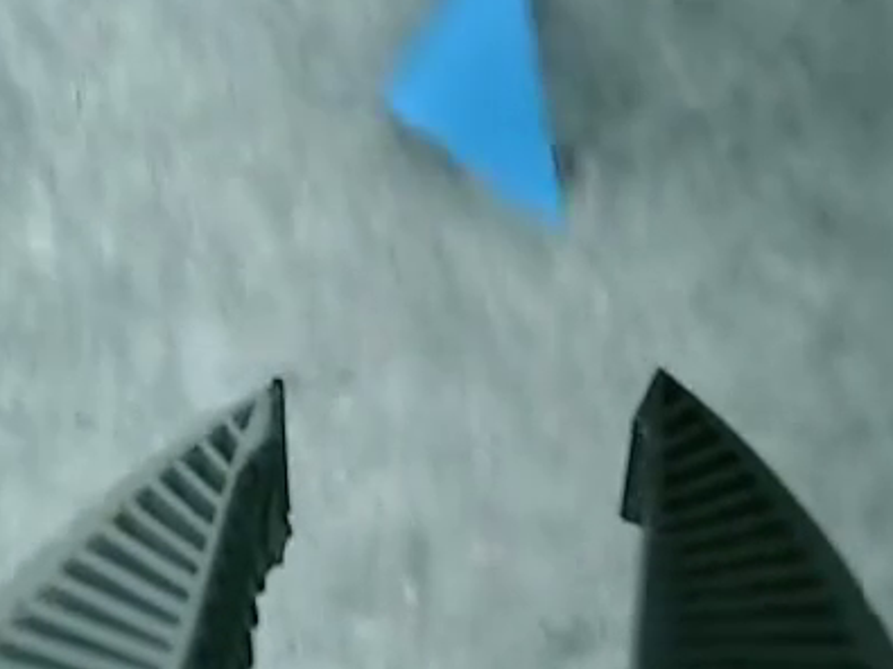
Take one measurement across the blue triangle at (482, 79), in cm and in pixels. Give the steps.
True size ≈ 2.8 cm
Opposite edges: (386, 93), (540, 71)
Size in the image = √((540 - 386)² + (93 - 71)²) = 156 px
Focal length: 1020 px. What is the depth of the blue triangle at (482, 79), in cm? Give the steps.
Distance = focal length · true size / size in the image = 1020 · 2.8 / 156 = 18.3 cm
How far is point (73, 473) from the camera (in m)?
0.21
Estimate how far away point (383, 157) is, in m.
0.19
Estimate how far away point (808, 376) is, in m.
0.18
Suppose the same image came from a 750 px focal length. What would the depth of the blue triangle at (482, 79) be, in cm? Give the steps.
Distance = focal length · true size / size in the image = 750 · 2.8 / 156 = 13.5 cm
